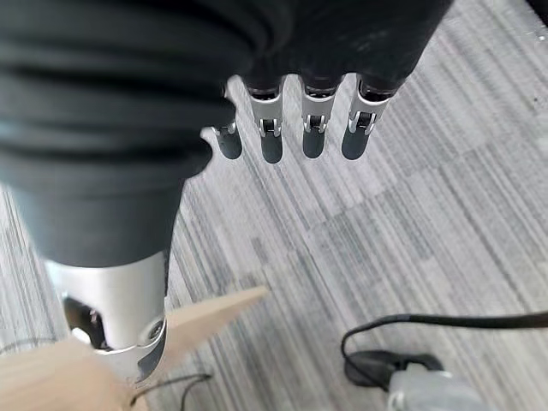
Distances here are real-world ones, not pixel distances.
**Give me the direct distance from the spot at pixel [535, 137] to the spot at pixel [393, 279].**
0.405 m.

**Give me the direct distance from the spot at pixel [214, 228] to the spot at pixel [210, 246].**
0.047 m.

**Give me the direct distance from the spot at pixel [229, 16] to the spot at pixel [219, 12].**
0.002 m.

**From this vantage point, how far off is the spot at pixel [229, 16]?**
0.052 m.

